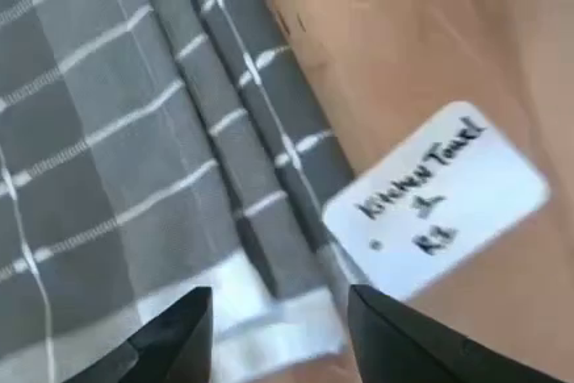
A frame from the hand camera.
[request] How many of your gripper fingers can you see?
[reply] Two
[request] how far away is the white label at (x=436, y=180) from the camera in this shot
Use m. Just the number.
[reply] 0.133
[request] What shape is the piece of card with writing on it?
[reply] It is a rectangle with rounded corners.
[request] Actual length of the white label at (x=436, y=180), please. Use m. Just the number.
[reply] 0.060
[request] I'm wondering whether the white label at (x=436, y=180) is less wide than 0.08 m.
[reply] yes
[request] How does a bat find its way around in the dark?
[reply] Many bats use echolocation, making calls and listening for the echoes.
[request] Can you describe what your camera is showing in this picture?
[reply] Folded grey cloth with white stripes lies on a brown surface next to a handwritten white tag, with two dark gripper fingers at the bottom edge.
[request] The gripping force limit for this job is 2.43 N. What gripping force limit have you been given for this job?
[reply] 2.43 N
